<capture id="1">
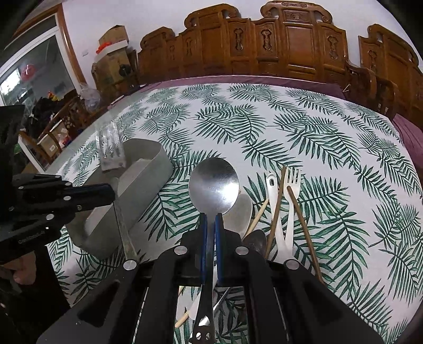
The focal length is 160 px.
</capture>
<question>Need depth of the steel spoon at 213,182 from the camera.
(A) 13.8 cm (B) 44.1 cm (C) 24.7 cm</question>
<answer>A</answer>
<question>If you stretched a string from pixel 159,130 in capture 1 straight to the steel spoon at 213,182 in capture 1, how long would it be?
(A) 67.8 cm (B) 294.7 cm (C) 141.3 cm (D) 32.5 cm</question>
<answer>D</answer>
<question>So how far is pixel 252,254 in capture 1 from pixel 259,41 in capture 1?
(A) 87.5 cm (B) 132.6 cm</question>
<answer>B</answer>
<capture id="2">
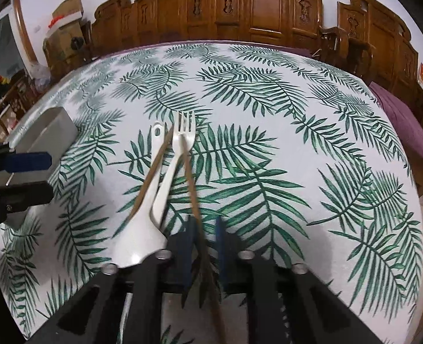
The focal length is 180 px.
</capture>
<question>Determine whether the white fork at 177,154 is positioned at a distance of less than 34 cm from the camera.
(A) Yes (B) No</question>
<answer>A</answer>
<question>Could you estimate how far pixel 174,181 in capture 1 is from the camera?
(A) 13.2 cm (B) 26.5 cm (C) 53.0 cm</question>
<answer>B</answer>
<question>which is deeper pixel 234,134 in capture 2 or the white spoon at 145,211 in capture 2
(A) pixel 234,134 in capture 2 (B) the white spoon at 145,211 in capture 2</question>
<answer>A</answer>
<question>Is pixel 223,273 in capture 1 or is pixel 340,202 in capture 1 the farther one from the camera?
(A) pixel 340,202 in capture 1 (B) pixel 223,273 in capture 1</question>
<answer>A</answer>
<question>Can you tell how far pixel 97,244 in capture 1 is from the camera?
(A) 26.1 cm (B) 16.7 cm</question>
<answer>B</answer>
